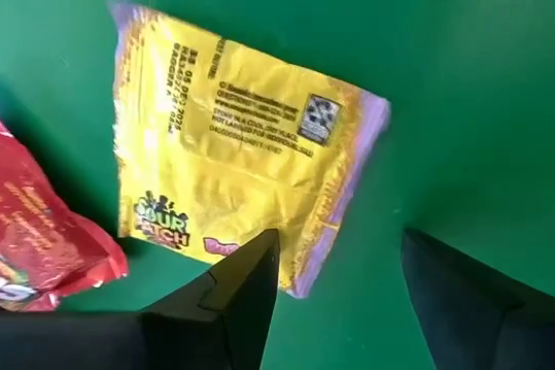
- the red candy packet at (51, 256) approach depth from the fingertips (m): 0.01
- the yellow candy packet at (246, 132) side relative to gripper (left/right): left
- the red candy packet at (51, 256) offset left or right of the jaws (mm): left by 108
